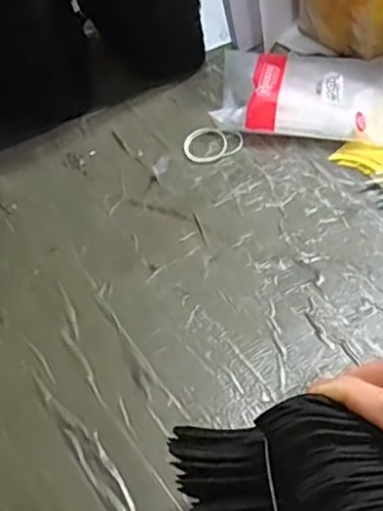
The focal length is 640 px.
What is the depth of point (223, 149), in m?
0.583
